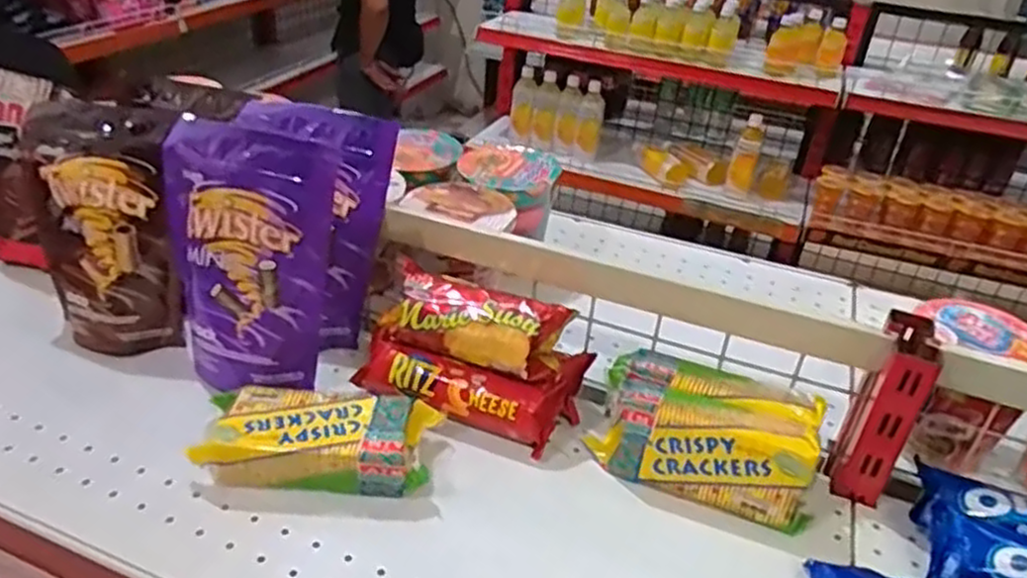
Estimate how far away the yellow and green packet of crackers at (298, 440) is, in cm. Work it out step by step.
Opposite edges: (184, 452), (428, 470)
True size ≈ 18.0 cm
Apparent size = √((428 − 184)² + (470 − 452)²) = 245 px
Focal length ≈ 740 px
Distance from the camera = focal length × true size ÷ apparent size = 740 × 18.0 ÷ 245 = 54.4 cm
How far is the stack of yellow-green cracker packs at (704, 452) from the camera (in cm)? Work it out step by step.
Opposite edges: (606, 408), (817, 466)
True size ≈ 16.8 cm
Apparent size = √((817 − 606)² + (466 − 408)²) = 219 px
Distance from the camera = focal length × true size ÷ apparent size = 740 × 16.8 ÷ 219 = 56.8 cm
